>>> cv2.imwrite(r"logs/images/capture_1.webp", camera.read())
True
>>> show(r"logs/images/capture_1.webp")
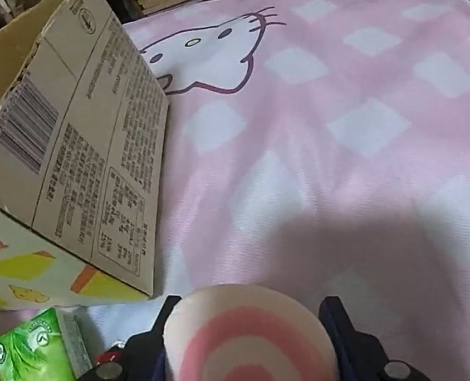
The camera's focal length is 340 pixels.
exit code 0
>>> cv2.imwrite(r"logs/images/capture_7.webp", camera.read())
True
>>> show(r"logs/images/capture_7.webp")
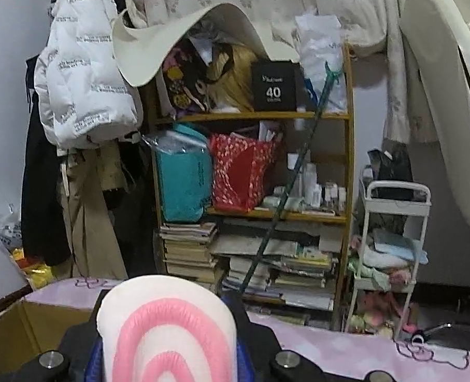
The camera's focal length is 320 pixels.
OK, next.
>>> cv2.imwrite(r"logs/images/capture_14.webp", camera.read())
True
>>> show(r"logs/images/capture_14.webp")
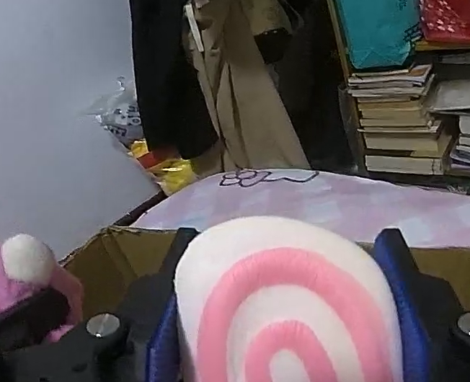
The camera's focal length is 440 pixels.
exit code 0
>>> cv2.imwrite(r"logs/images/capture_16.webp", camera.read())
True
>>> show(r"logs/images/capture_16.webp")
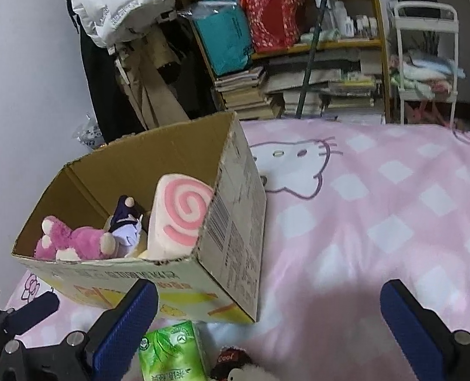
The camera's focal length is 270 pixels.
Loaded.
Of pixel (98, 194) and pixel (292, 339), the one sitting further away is pixel (98, 194).
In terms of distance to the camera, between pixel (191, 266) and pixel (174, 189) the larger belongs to pixel (174, 189).
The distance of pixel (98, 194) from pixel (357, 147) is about 35.1cm.
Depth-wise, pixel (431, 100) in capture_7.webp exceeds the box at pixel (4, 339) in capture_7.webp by 63.4cm.
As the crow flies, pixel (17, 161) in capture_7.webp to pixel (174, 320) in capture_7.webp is 135.4cm.
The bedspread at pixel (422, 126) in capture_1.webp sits 16.1cm from the camera.
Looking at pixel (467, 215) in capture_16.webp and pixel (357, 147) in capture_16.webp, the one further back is pixel (357, 147) in capture_16.webp.
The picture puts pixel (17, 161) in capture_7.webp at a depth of 110.5cm.
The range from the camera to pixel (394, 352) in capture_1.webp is 11.4cm.
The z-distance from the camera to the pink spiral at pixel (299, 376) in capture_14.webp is 8.7cm.
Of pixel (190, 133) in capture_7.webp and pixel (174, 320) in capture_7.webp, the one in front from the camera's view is pixel (174, 320) in capture_7.webp.
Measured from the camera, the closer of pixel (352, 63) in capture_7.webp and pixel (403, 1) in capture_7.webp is pixel (403, 1) in capture_7.webp.
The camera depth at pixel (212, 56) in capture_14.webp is 105.3cm.
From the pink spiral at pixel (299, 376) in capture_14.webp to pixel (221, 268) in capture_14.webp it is 2.8cm.
